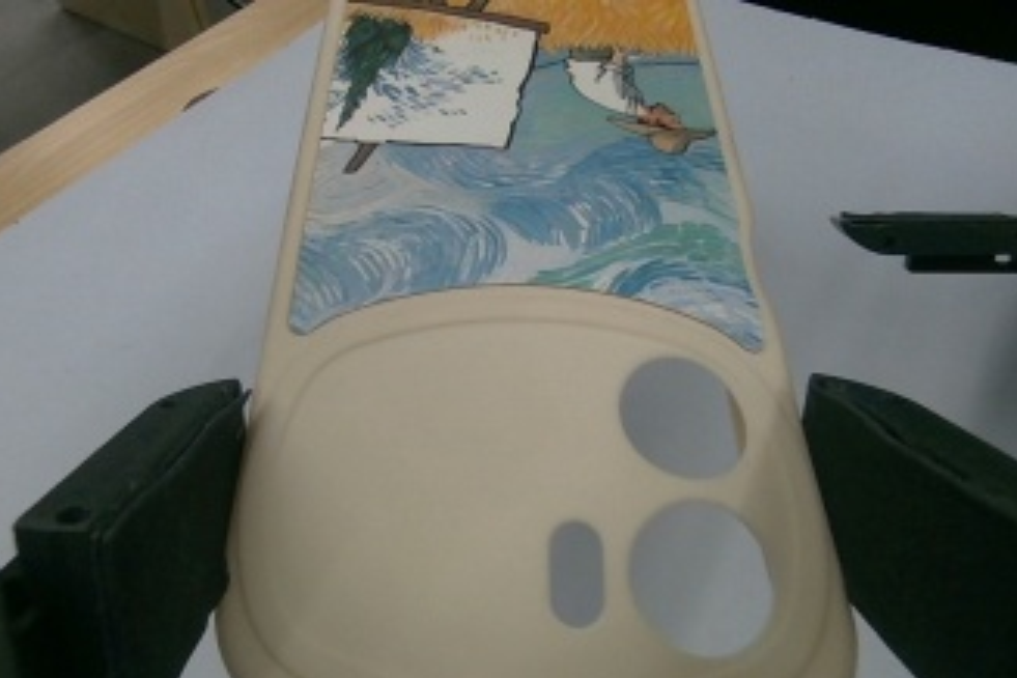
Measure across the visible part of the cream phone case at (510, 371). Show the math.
Real size ≈ 6.8 cm
Edges: (262, 371), (785, 371)
Size in pixels = 785 − 262 = 523 px
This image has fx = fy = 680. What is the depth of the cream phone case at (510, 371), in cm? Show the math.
Distance = focal length × real size ÷ size in pixels = 680 × 6.8 ÷ 523 = 8.8 cm
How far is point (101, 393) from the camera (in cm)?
28.2
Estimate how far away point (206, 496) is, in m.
0.077
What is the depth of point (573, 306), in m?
0.088
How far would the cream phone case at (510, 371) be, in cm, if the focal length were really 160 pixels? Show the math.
Distance = focal length × real size ÷ size in pixels = 160 × 6.8 ÷ 523 = 2.1 cm
